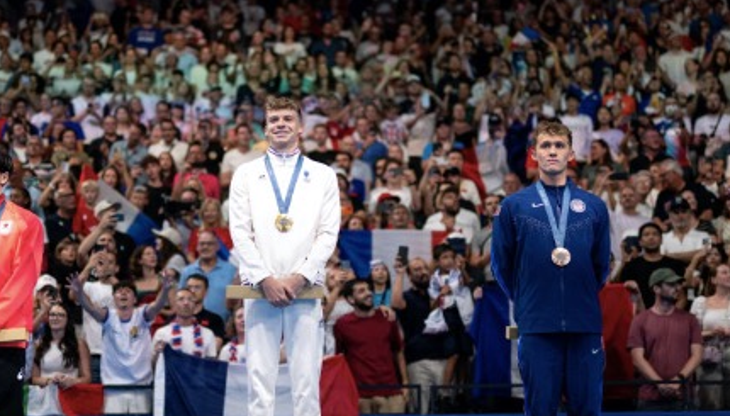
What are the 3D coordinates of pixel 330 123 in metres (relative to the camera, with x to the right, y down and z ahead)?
(-0.43, -1.04, 19.58)

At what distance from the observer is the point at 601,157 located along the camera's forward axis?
18.2m

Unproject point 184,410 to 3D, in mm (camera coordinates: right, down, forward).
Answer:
(-1606, 1796, 14074)

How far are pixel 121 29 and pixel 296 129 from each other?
14214 millimetres

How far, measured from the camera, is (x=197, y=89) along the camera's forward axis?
68.8 feet

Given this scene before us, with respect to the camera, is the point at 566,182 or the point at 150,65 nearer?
the point at 566,182

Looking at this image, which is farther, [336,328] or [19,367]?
[336,328]

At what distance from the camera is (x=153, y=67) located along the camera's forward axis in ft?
68.1

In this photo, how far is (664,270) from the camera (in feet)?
48.0

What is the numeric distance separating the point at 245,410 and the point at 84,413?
151 cm

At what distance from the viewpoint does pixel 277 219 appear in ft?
32.3

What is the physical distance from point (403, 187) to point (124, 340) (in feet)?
14.3

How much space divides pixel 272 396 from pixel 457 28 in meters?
14.2

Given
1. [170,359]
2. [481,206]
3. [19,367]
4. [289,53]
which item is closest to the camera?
[19,367]

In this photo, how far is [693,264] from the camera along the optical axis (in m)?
15.7

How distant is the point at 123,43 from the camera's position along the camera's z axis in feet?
76.0

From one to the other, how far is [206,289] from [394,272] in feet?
6.59

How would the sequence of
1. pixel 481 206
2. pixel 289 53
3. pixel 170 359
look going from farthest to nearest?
1. pixel 289 53
2. pixel 481 206
3. pixel 170 359

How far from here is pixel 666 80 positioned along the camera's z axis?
21.1 m

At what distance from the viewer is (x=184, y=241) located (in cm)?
1661

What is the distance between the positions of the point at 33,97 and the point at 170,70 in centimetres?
182

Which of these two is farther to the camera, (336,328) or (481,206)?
(481,206)

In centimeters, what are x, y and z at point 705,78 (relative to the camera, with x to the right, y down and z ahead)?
(428, -162, 2042)
